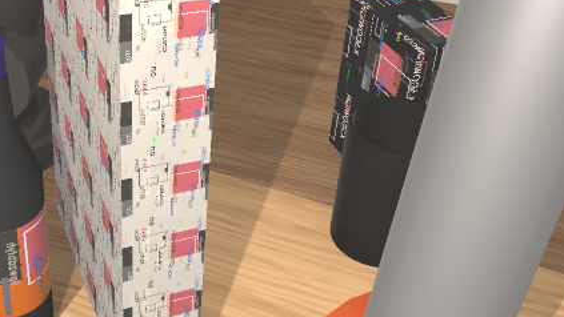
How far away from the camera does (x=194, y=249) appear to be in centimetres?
51.0

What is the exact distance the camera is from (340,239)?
693 mm

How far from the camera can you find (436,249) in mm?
324

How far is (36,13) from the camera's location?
674 millimetres

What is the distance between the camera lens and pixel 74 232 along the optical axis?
0.64 m
